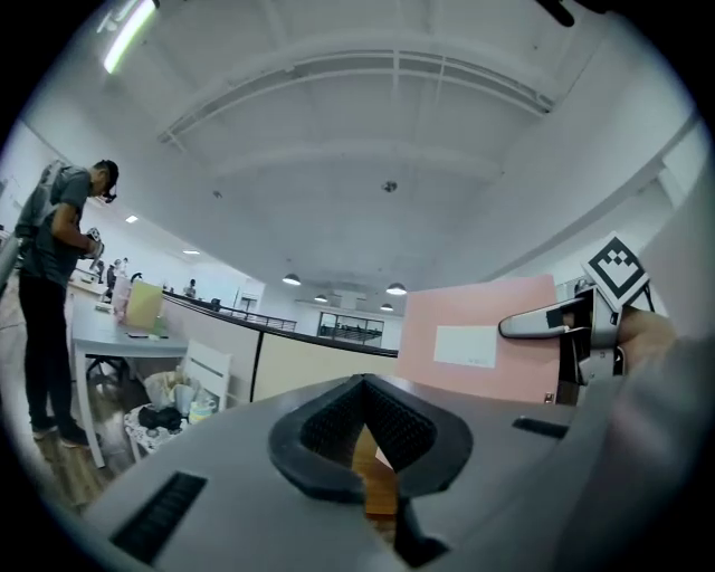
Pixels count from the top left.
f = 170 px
* **distance from camera to the spot at x=257, y=221:** 3.9 m
* **which nearer the spot at x=369, y=356 or the spot at x=259, y=198:** the spot at x=369, y=356
* **viewer distance to the spot at x=372, y=331:** 7.2 m
* **further back: the spot at x=501, y=369 or the spot at x=496, y=218:** the spot at x=496, y=218
* **estimated depth of the spot at x=484, y=213:** 2.2 m
